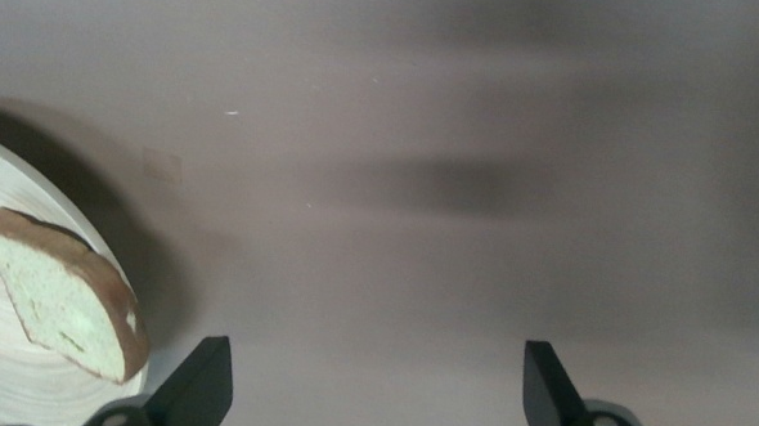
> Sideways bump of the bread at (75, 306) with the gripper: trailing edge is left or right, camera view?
right
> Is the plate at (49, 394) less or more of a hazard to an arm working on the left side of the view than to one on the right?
more
